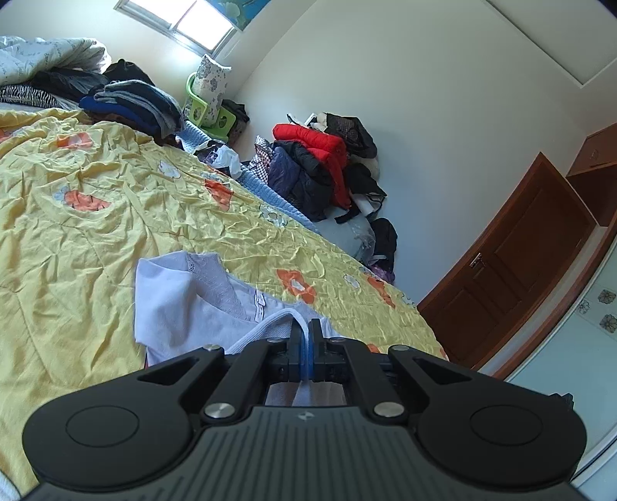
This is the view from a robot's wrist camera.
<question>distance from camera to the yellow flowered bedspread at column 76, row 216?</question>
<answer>302 millimeters</answer>
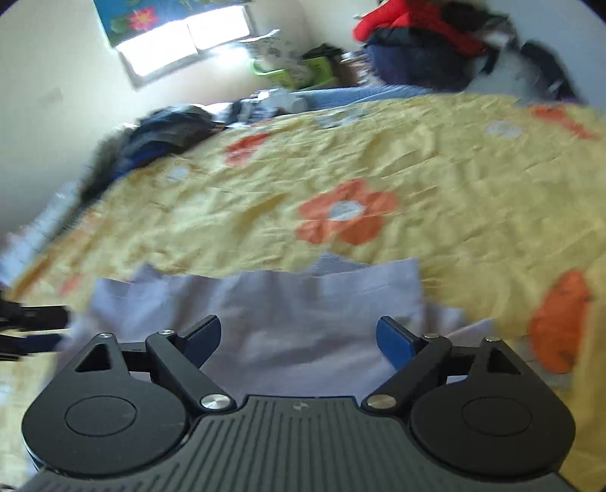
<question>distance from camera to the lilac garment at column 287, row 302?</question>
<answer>188 millimeters</answer>
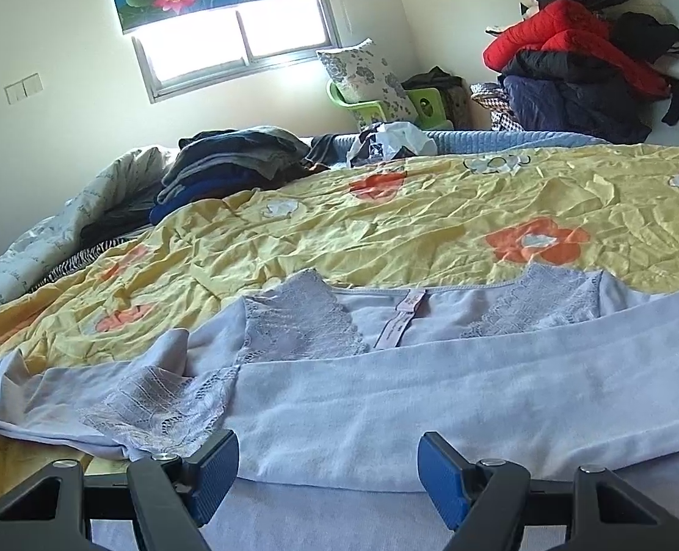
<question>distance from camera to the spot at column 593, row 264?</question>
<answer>322 millimeters</answer>
